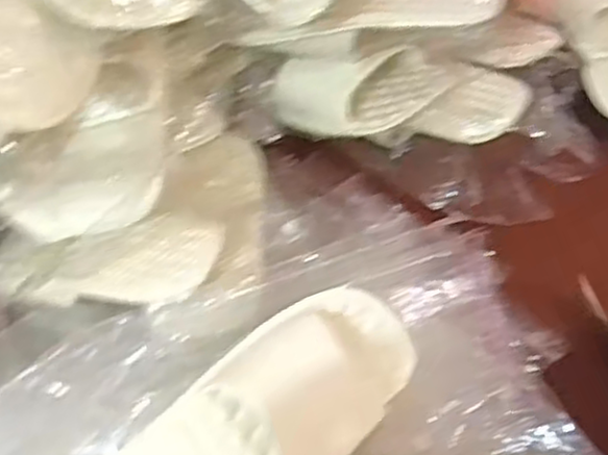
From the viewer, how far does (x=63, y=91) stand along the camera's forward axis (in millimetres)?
506

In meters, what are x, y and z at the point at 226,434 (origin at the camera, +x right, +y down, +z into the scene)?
(-0.045, 0.127, 0.479)

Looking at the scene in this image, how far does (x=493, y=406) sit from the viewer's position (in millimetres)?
505

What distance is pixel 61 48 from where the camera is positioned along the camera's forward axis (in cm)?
52.2

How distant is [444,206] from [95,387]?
0.288 m

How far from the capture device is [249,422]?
48.4 cm

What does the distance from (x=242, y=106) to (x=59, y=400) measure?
0.307 meters

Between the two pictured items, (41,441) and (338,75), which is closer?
(41,441)

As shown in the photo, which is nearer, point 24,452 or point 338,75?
point 24,452

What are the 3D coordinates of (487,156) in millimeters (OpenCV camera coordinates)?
(151, -58, 611)

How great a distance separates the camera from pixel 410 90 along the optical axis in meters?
0.631

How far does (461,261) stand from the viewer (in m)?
0.564

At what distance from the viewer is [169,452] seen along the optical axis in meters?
0.471

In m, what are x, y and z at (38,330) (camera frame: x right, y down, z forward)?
(-0.203, 0.080, 0.626)

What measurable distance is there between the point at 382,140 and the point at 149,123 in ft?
0.670

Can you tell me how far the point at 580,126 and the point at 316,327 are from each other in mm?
309

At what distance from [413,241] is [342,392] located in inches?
4.76

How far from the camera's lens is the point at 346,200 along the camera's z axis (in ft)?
2.007

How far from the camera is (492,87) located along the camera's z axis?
61.2cm

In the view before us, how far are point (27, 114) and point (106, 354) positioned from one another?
0.509ft
